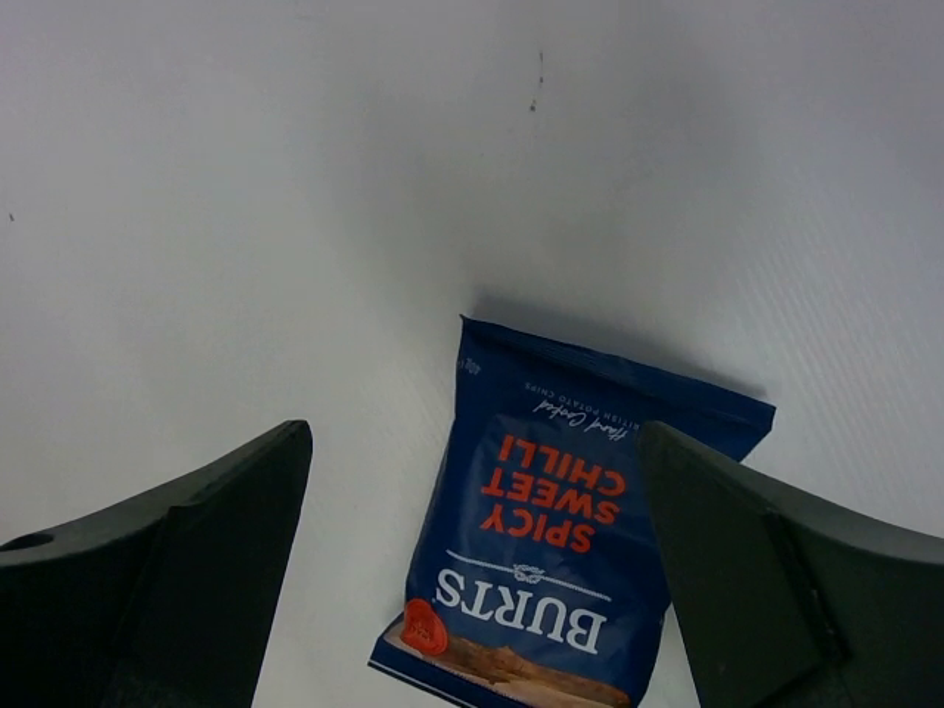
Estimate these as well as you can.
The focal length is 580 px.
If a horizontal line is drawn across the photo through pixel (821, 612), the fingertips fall above it.
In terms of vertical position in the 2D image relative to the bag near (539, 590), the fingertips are further up.
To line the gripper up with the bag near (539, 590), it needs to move 2.9 cm right.
